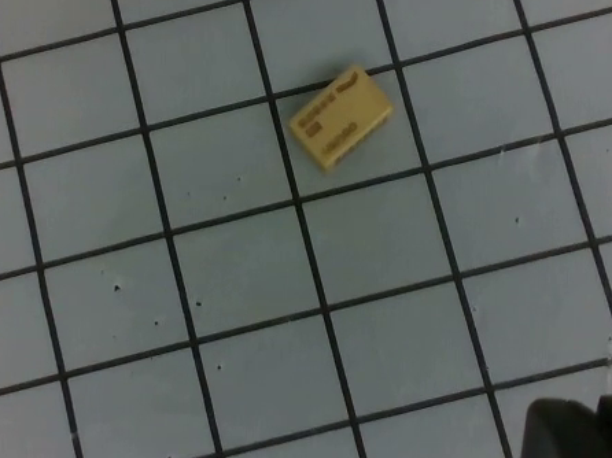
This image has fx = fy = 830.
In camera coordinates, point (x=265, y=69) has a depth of 33.0cm.
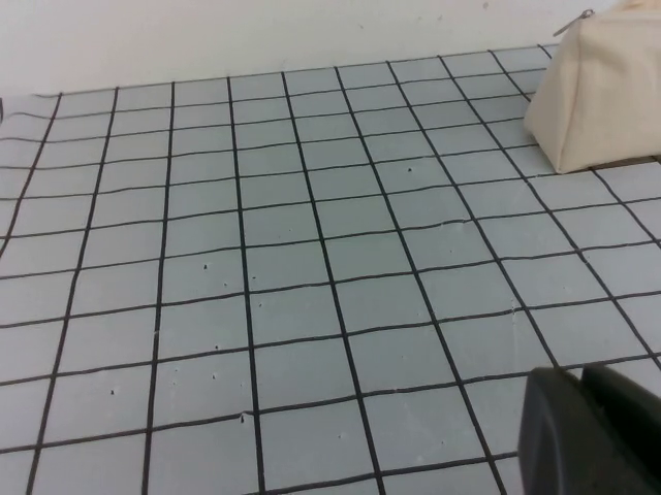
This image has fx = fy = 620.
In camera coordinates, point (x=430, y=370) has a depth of 31.8cm.
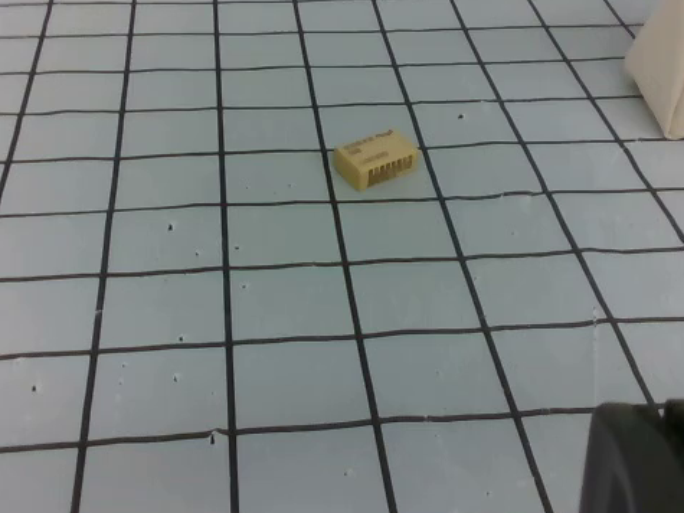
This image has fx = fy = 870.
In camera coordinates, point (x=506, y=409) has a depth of 31.7cm.
